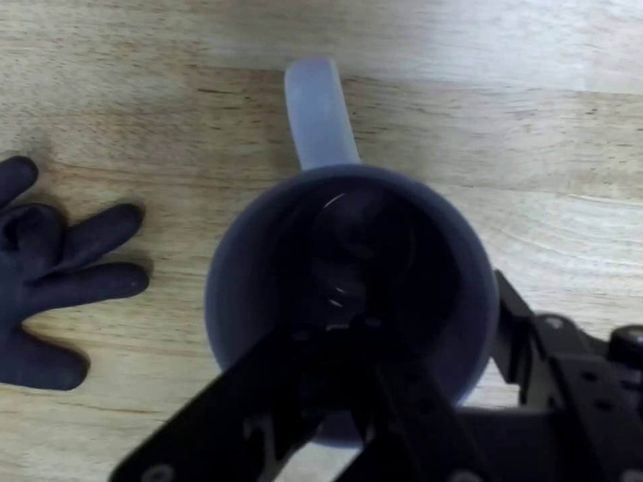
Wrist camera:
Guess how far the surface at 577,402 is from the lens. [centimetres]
8.7cm
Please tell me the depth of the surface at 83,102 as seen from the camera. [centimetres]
27.1cm
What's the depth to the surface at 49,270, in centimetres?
26.9cm
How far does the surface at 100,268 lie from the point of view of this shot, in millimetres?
273mm
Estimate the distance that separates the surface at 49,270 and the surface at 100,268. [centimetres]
2.5cm
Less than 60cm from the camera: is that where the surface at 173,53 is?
yes
